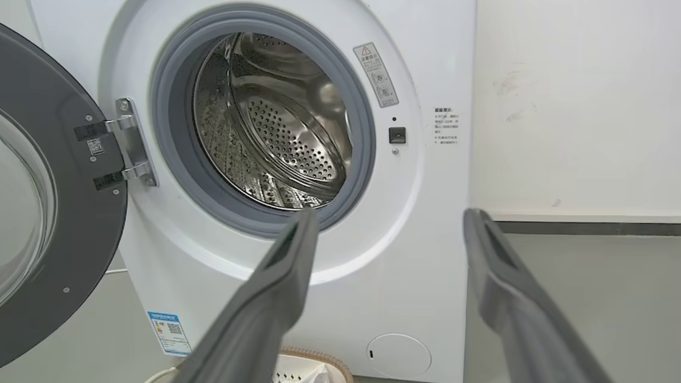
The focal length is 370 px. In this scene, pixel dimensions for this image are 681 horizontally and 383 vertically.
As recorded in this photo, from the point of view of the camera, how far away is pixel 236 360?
2.68 inches

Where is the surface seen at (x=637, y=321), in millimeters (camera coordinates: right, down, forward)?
(641, 282, 708)

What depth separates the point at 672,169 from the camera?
2.946 feet

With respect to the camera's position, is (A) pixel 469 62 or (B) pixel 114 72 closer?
(A) pixel 469 62

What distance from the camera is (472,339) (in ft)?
2.42

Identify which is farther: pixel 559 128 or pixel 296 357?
pixel 559 128

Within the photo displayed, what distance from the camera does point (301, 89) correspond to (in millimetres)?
887

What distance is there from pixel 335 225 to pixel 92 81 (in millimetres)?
406

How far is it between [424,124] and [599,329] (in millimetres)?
637

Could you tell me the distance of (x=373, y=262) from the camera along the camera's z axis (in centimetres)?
55.6

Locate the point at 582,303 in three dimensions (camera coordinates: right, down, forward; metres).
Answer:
(0.560, 0.260, 0.783)

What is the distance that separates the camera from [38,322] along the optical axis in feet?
1.76

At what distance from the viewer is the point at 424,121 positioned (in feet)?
1.48

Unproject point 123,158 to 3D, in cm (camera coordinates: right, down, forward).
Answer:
(-32.2, -4.9, 58.6)

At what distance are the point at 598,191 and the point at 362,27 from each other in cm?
91.3

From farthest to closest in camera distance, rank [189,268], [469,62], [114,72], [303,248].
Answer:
[189,268], [114,72], [469,62], [303,248]

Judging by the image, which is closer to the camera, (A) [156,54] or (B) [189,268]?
(A) [156,54]

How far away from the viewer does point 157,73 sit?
0.55m

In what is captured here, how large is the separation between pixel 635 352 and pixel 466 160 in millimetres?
581

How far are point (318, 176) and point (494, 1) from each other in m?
0.62

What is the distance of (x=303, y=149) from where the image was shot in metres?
0.94

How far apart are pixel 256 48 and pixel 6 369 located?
2.999 ft

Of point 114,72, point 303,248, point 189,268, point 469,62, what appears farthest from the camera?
point 189,268
